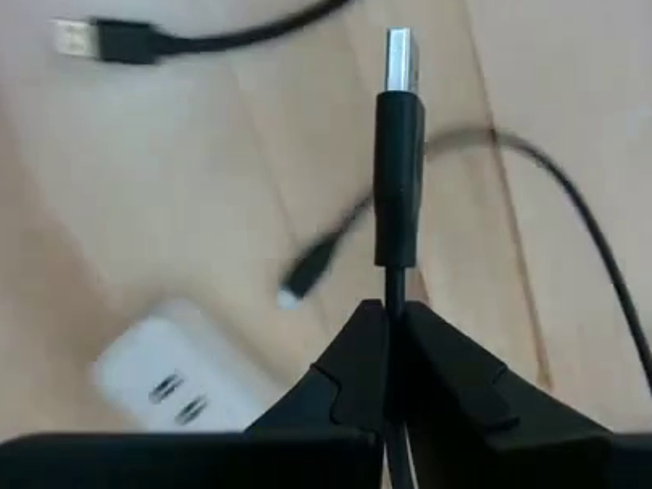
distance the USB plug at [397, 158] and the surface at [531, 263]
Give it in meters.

0.156 meters

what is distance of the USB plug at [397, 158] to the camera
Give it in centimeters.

9.8 centimeters

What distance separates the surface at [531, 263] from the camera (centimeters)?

23.0 centimeters

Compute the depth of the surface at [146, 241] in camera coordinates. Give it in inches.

8.8 inches

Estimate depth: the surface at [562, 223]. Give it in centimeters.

22.5 centimeters

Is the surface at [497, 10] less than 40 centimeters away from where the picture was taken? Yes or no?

yes

